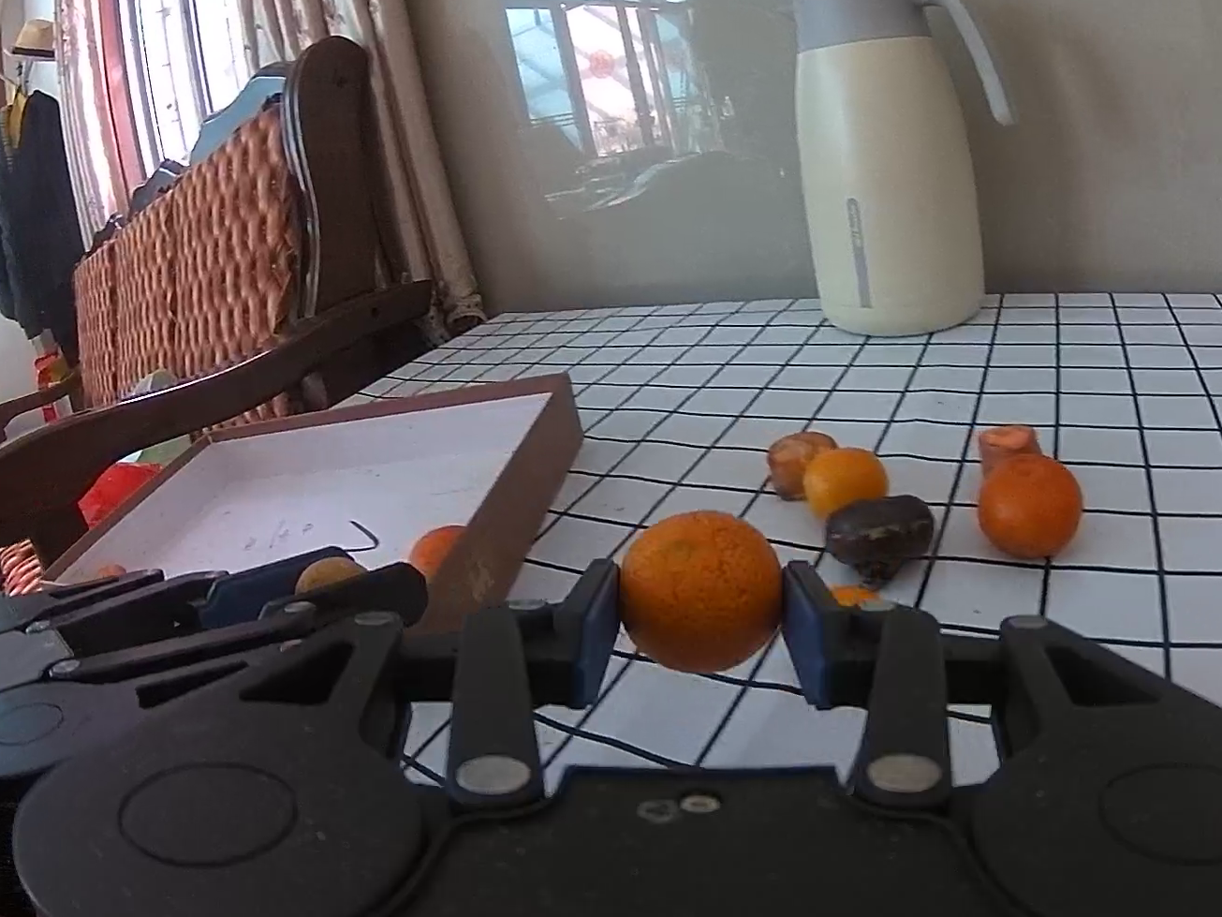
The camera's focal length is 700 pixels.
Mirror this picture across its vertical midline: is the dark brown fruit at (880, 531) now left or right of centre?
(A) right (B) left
(B) left
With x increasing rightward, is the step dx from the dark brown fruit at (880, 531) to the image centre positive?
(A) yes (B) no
(B) no
